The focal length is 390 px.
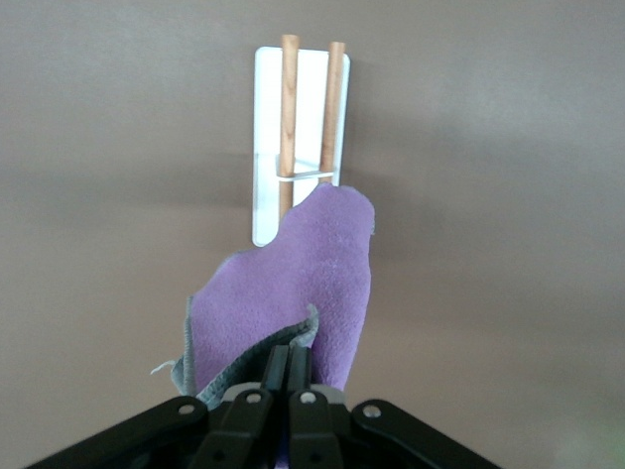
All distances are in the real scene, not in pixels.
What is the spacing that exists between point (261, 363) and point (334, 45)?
297 millimetres

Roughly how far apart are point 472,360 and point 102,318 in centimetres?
56.7

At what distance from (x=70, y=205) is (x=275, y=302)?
1.390 ft

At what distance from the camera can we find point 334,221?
0.222 metres

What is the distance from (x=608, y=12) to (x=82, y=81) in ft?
2.007

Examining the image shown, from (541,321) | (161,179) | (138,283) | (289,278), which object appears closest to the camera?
(289,278)

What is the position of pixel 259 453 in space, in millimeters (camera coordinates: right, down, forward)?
(-14, 58, 101)

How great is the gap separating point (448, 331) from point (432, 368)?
7.2cm

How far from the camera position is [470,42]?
0.449 meters

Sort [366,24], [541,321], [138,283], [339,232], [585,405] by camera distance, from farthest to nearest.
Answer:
[585,405]
[541,321]
[138,283]
[366,24]
[339,232]

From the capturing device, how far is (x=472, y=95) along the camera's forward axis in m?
0.470

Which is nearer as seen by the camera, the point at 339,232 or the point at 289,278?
the point at 289,278

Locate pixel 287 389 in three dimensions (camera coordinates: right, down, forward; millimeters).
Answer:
(-9, 53, 130)

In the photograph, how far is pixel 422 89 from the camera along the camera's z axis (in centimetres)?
46.4

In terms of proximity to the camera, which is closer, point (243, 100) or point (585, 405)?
point (243, 100)

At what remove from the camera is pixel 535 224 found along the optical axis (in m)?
0.539

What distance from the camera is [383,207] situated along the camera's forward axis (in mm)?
513

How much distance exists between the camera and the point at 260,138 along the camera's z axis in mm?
465

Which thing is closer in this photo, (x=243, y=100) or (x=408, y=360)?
(x=243, y=100)

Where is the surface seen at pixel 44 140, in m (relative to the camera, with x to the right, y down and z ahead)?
(-0.315, -0.111, 0.450)

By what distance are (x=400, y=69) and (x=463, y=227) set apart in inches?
8.95

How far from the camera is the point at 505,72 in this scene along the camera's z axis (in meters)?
0.464

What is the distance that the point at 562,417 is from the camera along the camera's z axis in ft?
2.233
